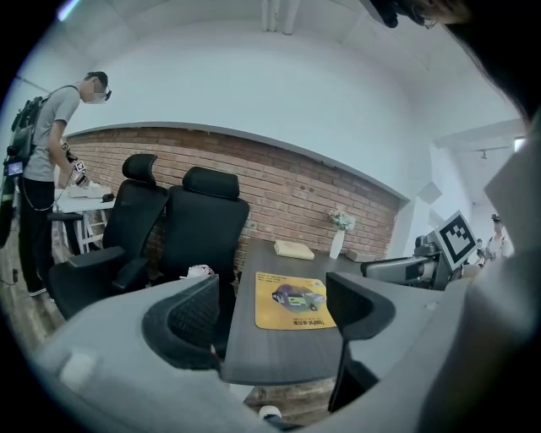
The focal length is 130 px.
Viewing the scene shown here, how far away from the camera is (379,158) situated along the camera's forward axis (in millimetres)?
806

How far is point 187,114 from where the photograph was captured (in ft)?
2.104

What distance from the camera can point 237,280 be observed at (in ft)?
2.658

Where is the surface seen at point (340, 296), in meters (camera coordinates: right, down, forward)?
(0.039, 0.048, 0.062)

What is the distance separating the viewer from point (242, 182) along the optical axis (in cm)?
86.1

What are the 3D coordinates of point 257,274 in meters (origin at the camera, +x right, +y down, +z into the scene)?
(-0.064, 0.238, 0.466)

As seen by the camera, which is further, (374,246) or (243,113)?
(374,246)

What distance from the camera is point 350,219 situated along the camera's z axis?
78.4cm

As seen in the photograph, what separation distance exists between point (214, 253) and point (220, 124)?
0.802 meters

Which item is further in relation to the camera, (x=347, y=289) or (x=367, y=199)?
(x=367, y=199)

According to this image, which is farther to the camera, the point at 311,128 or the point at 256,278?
the point at 311,128

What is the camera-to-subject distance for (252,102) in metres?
0.679

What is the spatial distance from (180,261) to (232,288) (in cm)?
37.3

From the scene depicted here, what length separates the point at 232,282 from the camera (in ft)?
2.626

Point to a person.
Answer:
(41,168)

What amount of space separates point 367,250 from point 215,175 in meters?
1.429

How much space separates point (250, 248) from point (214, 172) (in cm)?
52.8

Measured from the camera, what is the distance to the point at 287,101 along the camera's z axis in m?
0.695
